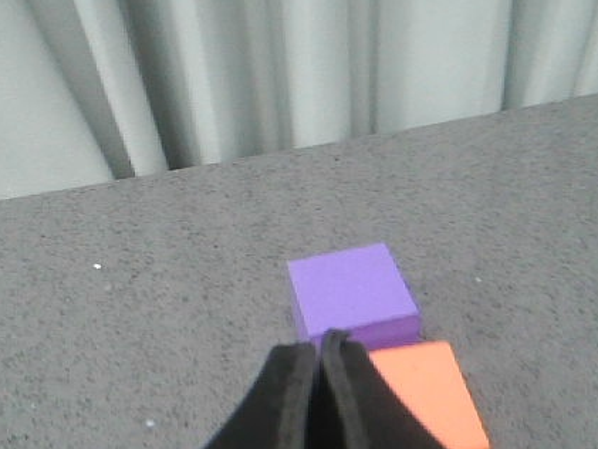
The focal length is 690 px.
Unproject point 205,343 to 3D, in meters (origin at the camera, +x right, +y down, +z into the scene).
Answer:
(-0.060, 0.075, 0.444)

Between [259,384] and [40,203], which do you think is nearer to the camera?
[259,384]

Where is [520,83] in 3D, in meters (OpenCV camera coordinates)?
(0.203, -0.130, 0.637)

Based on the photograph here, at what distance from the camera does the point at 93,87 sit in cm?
57.4

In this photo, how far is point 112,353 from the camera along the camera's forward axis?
446 millimetres

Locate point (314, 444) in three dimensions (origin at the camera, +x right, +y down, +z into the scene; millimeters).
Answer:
(2, 34, 107)

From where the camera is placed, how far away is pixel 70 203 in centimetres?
57.6

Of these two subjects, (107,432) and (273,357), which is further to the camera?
(107,432)

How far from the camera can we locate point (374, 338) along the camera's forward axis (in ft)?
1.23

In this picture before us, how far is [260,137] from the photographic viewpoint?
2.126 feet

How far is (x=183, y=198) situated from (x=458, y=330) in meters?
0.25

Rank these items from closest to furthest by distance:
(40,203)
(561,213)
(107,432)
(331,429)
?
(331,429)
(107,432)
(561,213)
(40,203)

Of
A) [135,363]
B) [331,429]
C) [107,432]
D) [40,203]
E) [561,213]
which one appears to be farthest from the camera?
[40,203]

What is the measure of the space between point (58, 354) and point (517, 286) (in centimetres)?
30.0

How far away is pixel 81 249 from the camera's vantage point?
0.53 metres

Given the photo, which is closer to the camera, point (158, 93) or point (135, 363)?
point (135, 363)

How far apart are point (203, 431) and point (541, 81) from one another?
1.411 feet

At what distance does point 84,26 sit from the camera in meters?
0.53

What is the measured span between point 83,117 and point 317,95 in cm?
19.4

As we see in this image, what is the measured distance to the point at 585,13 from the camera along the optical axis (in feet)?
1.93

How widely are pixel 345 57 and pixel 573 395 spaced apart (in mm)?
327

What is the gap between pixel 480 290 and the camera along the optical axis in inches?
18.00

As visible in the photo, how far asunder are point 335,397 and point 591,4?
23.03 inches
